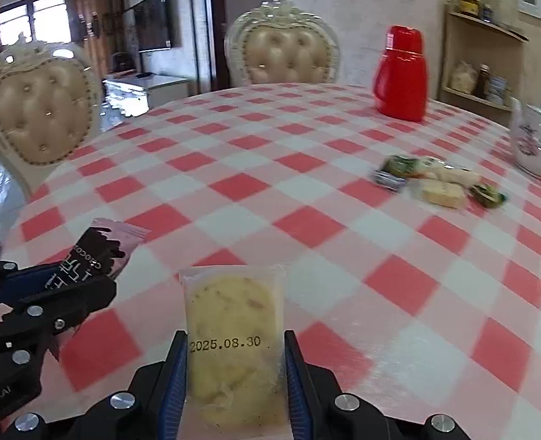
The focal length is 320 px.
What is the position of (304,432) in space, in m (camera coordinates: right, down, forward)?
(0.010, 0.052, 0.067)

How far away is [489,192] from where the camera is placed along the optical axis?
385 millimetres

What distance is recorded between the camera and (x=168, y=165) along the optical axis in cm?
45.4

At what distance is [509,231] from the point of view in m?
0.344

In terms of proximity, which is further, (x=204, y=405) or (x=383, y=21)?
(x=383, y=21)

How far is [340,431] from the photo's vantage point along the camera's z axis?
0.213 ft

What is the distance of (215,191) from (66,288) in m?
0.268

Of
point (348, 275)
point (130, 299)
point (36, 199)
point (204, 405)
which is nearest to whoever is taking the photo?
point (204, 405)

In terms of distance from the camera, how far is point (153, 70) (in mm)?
3754

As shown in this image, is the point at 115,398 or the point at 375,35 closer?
the point at 115,398

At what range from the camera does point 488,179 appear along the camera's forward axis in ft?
1.553

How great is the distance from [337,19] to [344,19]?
0.051 metres

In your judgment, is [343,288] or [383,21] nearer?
[343,288]

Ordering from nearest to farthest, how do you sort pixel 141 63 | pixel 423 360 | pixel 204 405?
pixel 204 405, pixel 423 360, pixel 141 63

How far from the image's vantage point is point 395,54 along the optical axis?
661 millimetres

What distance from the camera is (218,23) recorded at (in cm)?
240.9

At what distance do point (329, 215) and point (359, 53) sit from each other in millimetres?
1448

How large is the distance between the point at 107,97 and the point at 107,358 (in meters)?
4.691

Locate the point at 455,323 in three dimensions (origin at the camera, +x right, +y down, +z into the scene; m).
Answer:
(0.155, 0.078, 0.223)

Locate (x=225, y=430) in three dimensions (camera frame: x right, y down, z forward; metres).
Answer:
(-0.015, 0.074, 0.096)

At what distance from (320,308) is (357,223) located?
127 millimetres

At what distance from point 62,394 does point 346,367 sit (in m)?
0.195

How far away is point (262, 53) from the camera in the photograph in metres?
1.313
